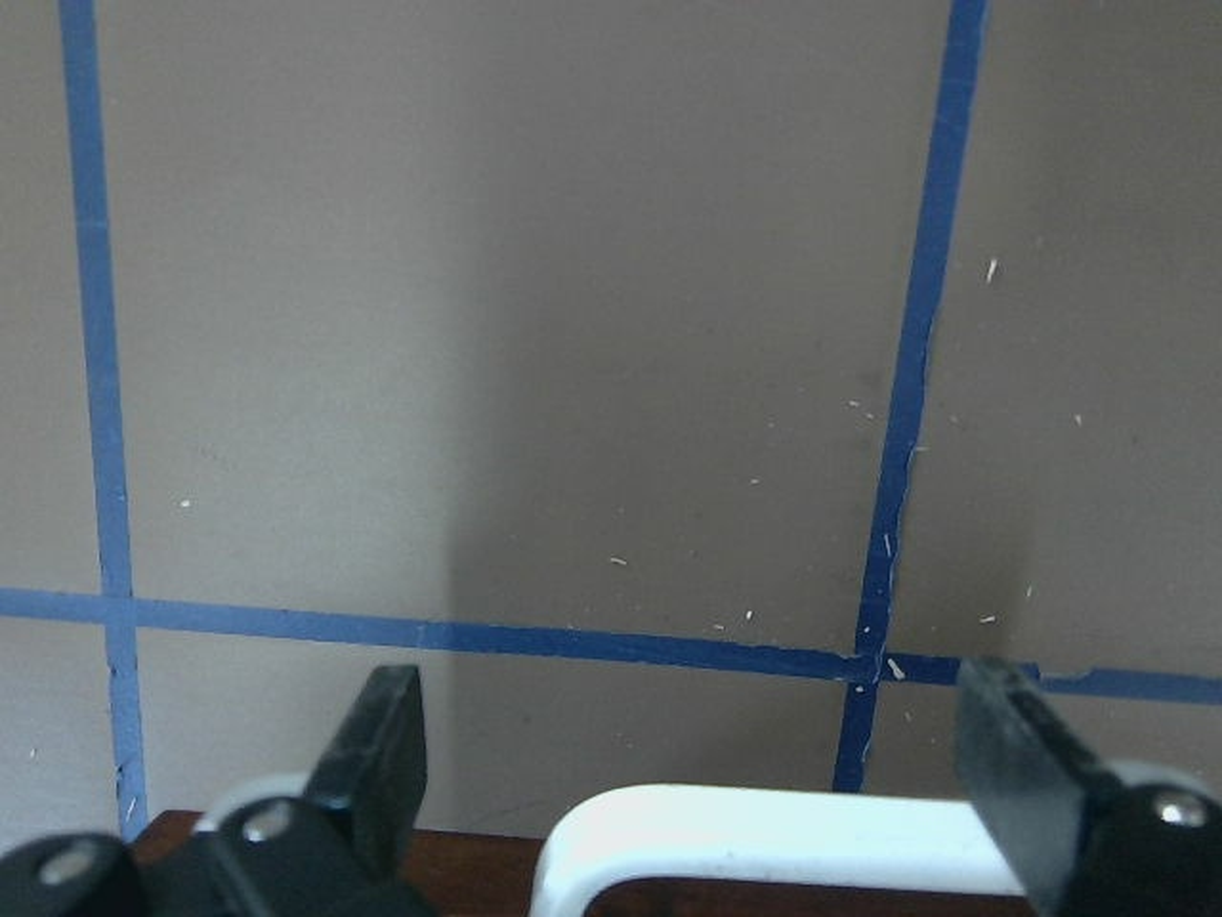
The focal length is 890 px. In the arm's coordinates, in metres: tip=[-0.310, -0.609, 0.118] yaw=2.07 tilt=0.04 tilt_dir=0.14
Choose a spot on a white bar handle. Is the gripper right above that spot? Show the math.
White bar handle: at (764, 841)
Where the gripper would land: (677, 491)
Offset right in the image ≈ 0.013 m
Offset up in the image ≈ -0.026 m
Image right, in the arm's axes = (cos(yaw), sin(yaw)) = (cos(2.07), sin(2.07)) = (-0.479, 0.878)
Image up, in the arm's axes = (-sin(yaw), cos(yaw)) = (-0.878, -0.479)
Move = offset right × image right + offset up × image up = 0.013 × (-0.479, 0.878) + (-0.026) × (-0.878, -0.479) = (0.017, 0.024) m
New position = tip + move = (-0.310, -0.609) + (0.017, 0.024) = (-0.293, -0.585) m
Distance to move = √(0.017² + 0.024²) = 0.029 m
Lined up (within 0.02 m)? 0.029 ≥ 0.02, so no
